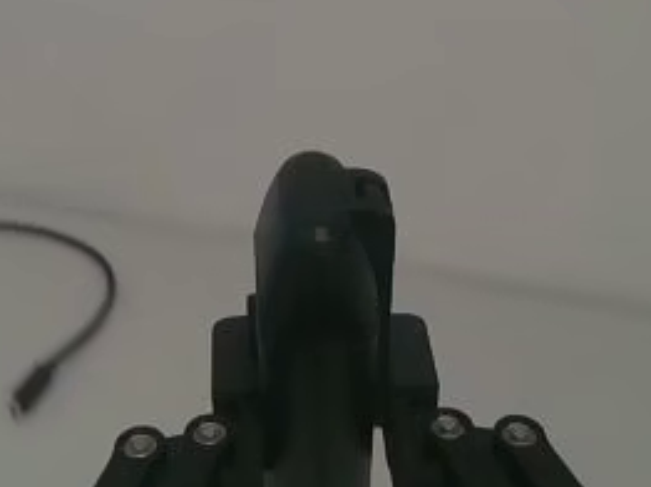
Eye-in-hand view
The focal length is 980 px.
Q1. What's the depth to the spot at 475,264 in m? Use a full sentence.
A1. The distance between the lens and the spot at 475,264 is 0.639 meters.

Q2. Quick one: depth of the spot at 316,483 in m? Use a full sentence.
A2. Relative to the camera, the spot at 316,483 sits at a depth of 0.160 meters.

Q3. Tell me the distance from the viewpoint to the spot at 458,473. I need it in m. Use a full sentence.
A3. The picture puts the spot at 458,473 at a depth of 0.147 meters.

Q4. From the camera, how far is the spot at 629,289 in m? Use a full sentence.
A4. The camera sees the spot at 629,289 at a depth of 0.622 meters.

